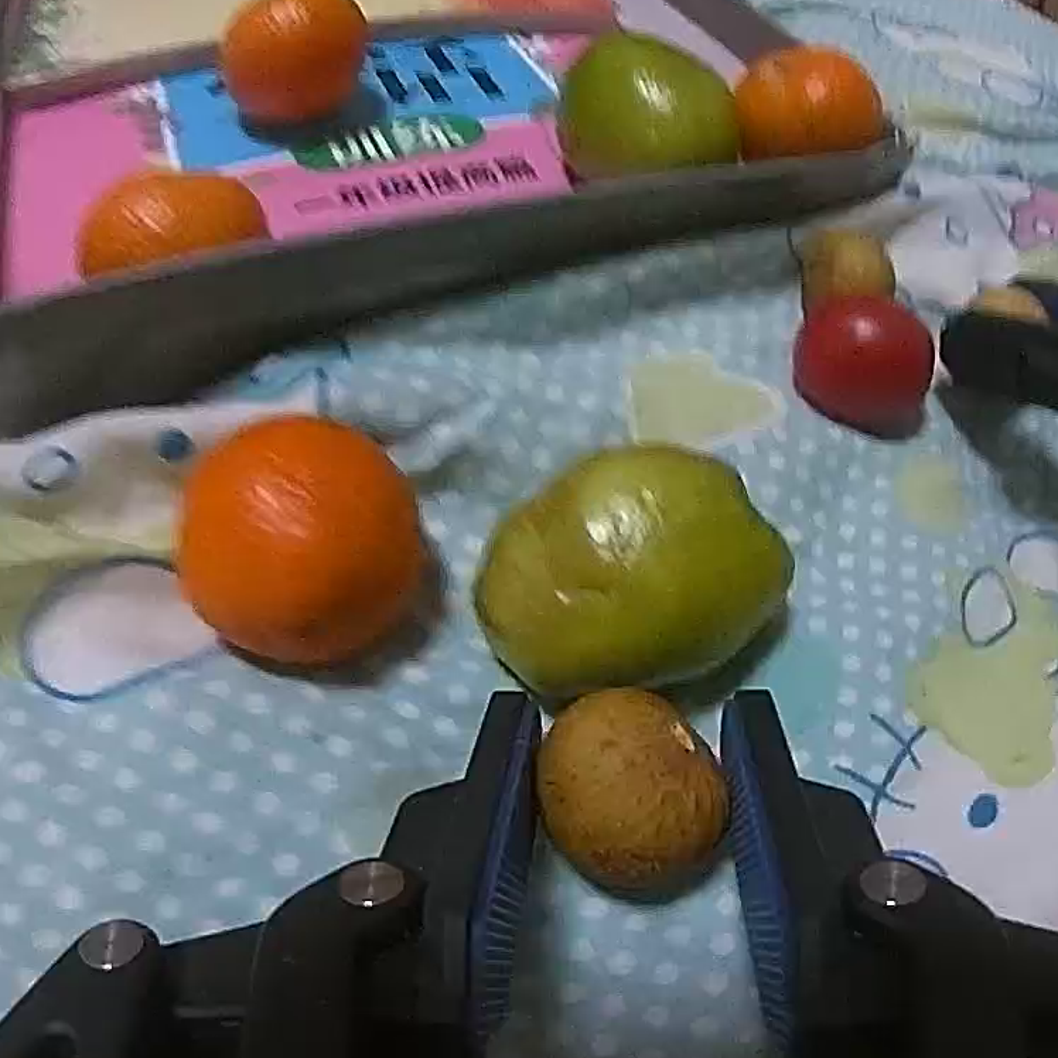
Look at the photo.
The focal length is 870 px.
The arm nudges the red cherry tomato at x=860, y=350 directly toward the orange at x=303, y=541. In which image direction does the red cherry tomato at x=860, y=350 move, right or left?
left
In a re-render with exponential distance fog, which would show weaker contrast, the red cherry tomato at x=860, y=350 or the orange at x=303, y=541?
the red cherry tomato
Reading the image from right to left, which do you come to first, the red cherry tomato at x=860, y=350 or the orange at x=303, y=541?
the red cherry tomato
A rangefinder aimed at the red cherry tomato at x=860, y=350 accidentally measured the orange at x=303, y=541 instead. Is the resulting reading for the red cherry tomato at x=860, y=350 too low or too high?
too low
